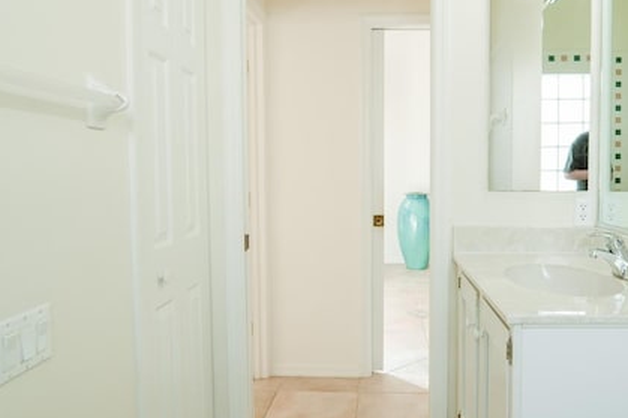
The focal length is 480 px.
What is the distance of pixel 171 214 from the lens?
1.68m

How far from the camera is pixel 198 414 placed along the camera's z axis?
6.35 feet

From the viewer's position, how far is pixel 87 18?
120 centimetres

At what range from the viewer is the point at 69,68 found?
1142 millimetres

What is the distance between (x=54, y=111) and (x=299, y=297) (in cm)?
210

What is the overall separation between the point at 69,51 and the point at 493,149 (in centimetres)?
150

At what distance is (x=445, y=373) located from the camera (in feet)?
6.46

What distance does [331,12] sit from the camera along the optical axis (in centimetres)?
280

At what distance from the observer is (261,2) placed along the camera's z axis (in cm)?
275

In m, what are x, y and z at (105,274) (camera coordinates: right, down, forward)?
(-0.53, 0.17, 1.30)

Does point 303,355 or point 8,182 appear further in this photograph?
point 303,355

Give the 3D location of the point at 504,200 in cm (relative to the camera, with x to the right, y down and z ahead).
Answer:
(79, -4, 191)

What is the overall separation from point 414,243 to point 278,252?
9.55 feet

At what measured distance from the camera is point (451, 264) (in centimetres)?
193

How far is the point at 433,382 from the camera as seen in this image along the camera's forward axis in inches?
77.9

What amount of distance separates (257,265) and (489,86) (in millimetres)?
1696

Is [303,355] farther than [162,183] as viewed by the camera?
Yes

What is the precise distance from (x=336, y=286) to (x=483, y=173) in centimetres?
133

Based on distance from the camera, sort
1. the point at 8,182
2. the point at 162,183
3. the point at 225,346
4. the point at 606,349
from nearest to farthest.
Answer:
1. the point at 8,182
2. the point at 606,349
3. the point at 162,183
4. the point at 225,346

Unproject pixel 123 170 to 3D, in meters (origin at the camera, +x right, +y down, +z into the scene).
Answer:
(-0.52, -0.11, 1.37)

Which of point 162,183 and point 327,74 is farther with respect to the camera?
point 327,74

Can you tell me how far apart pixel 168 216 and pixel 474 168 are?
1.18 meters

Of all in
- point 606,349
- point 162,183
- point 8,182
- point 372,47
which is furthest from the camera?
point 372,47
